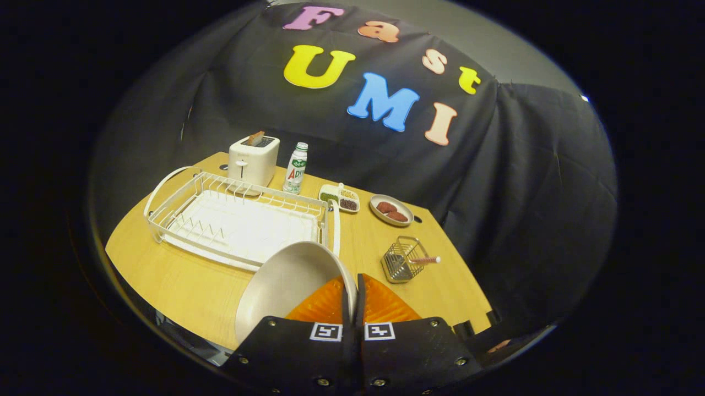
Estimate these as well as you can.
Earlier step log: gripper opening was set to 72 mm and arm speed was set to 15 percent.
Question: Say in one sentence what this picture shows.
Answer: It shows a gripper's fisheye view of a table set with kitchen items in front of a black cloth backdrop.

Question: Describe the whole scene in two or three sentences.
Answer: A wooden table holds a white dish rack, a toaster, a bottle, a divided tray of food, a plate with reddish-brown slices and a small wire basket. A gripper with orange fingers reaches in from the bottom, next to a large pale bowl or pan. Behind the table hangs a dark cloth with colourful letters on it.

Question: Find the distance between the white bottle at (295, 168) and the toaster at (253, 159).
Answer: Straight-line distance, the white bottle at (295, 168) to the toaster at (253, 159): 13.9 centimetres.

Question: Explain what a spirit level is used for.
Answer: A spirit level is used to check whether a surface is perfectly horizontal or vertical.

Question: Is the gap between the camera and the point at (369, 180) smaller than 60 centimetres? Write 1 for yes and 0 for no.
Answer: 0

Question: Can you tell how far the point at (482, 195) is from the camera?
Answer: The range from the camera to the point at (482, 195) is 92.2 centimetres.

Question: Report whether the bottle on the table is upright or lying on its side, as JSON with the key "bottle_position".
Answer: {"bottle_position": "upright"}

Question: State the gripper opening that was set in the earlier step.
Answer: 72 mm

Question: Along the viewing direction, how far away is the white bottle at (295, 168)?
Answer: In this image, the depth of the white bottle at (295, 168) is roughly 52.3 centimetres.

